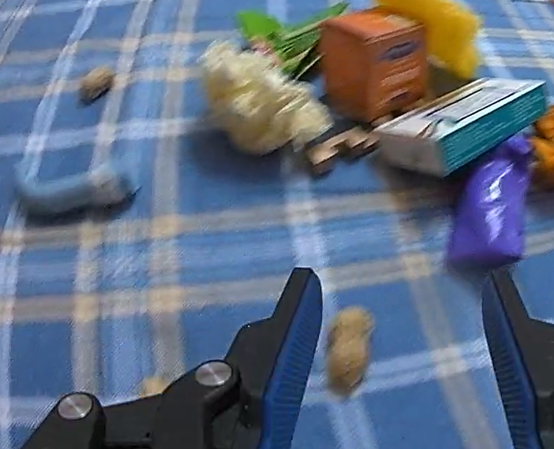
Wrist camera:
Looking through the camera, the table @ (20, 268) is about 22 cm away.
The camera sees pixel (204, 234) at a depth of 23 cm.
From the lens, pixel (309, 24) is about 30 cm away.
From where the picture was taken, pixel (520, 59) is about 31 cm away.
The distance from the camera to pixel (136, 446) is 8 cm.
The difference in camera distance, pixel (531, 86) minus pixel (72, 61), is -8 cm.
